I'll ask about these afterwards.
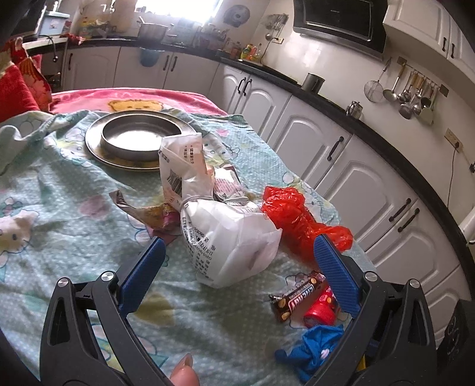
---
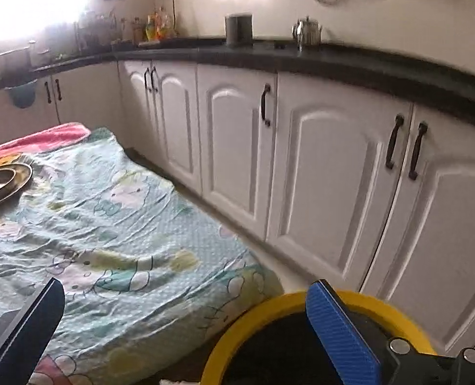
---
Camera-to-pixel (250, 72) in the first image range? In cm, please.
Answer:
Maybe 105.1 cm.
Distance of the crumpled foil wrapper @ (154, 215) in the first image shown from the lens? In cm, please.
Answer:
About 15.3 cm.
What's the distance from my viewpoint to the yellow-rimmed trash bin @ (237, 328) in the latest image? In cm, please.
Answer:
It's 30.6 cm away.
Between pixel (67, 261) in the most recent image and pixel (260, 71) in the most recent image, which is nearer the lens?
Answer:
Pretty sure it's pixel (67, 261) in the most recent image.
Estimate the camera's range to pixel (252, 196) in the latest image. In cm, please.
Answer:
Depth: 106.7 cm.
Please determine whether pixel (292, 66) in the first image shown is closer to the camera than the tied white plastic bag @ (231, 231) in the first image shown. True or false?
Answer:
False
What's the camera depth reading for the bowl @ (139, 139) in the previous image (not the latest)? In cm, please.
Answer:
It's roughly 26.3 cm from the lens.
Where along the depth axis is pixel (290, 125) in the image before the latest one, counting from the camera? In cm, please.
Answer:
The camera is 89.7 cm from pixel (290, 125) in the image before the latest one.
